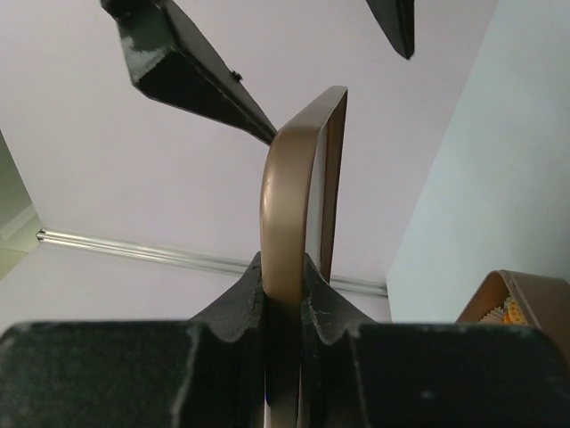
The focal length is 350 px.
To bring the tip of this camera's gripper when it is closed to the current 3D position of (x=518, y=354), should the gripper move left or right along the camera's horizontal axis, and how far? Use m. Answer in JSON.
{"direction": "right", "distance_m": 0.023}

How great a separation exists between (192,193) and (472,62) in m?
0.608

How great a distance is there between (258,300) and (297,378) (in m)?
0.032

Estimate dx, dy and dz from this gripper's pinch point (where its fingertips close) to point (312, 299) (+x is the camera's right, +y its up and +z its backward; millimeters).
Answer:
(8, -4, 57)

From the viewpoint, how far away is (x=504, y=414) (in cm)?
2.9

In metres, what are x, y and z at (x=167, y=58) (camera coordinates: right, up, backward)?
(-0.042, 0.055, -0.121)

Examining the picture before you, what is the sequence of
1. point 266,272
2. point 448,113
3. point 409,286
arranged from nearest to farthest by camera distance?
point 266,272 < point 448,113 < point 409,286

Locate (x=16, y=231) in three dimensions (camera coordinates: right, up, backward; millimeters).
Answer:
(-934, -50, -1184)

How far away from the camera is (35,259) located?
882 millimetres

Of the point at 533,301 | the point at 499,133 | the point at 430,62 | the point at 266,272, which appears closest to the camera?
the point at 266,272

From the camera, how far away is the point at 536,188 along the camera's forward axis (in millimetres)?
378

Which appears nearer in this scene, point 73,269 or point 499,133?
point 499,133

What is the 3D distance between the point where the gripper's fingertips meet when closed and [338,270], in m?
0.773

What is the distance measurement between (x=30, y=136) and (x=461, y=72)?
2.906 feet

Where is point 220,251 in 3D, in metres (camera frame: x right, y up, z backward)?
(-0.175, -0.091, -0.904)

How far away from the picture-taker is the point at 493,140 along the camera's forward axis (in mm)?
477

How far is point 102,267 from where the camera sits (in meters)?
0.894

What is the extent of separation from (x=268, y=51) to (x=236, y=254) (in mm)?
499

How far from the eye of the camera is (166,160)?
0.756 metres

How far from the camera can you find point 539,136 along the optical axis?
1.260ft

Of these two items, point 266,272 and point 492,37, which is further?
point 492,37

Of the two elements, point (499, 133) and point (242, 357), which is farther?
point (499, 133)

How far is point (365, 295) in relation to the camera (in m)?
0.912

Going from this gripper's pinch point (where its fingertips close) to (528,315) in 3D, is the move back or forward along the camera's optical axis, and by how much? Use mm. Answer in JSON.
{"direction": "forward", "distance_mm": 131}

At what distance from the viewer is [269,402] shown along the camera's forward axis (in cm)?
11.0

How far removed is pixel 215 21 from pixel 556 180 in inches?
21.36

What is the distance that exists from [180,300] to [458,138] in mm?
695
